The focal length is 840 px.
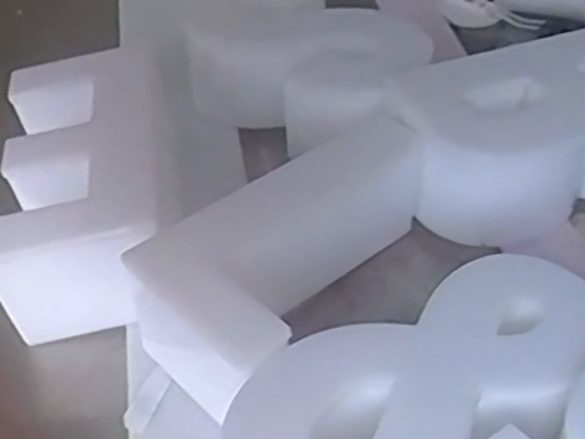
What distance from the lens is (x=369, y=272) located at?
0.302m

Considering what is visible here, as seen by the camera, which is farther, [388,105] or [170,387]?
[388,105]

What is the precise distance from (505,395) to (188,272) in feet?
0.307

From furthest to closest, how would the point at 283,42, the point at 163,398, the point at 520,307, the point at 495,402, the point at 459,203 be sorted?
the point at 283,42
the point at 459,203
the point at 163,398
the point at 520,307
the point at 495,402

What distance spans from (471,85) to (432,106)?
0.021 metres

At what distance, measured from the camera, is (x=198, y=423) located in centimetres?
25.3

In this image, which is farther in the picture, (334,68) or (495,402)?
(334,68)

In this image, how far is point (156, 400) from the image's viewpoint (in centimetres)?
25.7

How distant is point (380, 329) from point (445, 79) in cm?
12.5

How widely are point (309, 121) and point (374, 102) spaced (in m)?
0.031

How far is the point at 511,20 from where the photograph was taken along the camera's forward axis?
0.416 metres

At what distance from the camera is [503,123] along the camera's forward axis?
29.4 centimetres

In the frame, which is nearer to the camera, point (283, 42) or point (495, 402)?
point (495, 402)

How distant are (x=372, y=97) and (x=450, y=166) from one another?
0.142 feet

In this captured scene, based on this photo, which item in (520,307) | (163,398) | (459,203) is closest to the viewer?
(520,307)

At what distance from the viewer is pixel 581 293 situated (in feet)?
0.760

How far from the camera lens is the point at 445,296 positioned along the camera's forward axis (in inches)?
9.19

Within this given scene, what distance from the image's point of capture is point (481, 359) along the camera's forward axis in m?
0.216

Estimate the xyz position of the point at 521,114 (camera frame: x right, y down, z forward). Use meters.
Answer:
(0.081, -0.037, 0.299)

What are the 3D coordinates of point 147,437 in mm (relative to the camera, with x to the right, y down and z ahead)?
(-44, 66, 250)

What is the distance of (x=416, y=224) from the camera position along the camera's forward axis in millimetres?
313

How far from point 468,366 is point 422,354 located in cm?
1.2

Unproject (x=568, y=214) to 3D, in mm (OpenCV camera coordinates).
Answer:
(102, -2, 311)
